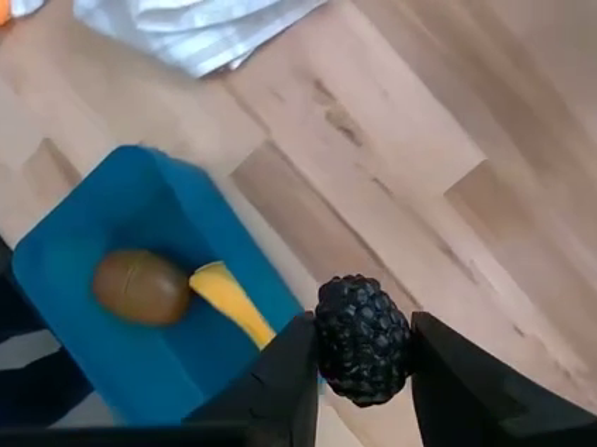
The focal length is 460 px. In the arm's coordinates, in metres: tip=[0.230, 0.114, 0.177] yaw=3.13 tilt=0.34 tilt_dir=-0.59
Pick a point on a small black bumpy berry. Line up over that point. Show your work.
Small black bumpy berry: at (362, 340)
Going straight down, the gripper lands at: (369, 331)
Offset right in the image ≈ 0.001 m
Offset up in the image ≈ 0.003 m
Image right, in the arm's axes = (cos(yaw), sin(yaw)) = (cos(3.13), sin(3.13)) = (-1.000, 0.012)
Image up, in the arm's axes = (-sin(yaw), cos(yaw)) = (-0.012, -1.000)
Move = offset right × image right + offset up × image up = 0.001 × (-1.000, 0.012) + 0.003 × (-0.012, -1.000) = (-0.001, -0.003) m
Target = tip + move = (0.230, 0.114) + (-0.001, -0.003) = (0.229, 0.111) m
Length of the move = √((-0.001)² + (-0.003)²) = 0.003 m
Lined up already (within 0.02 m)? 0.003 < 0.02, so yes
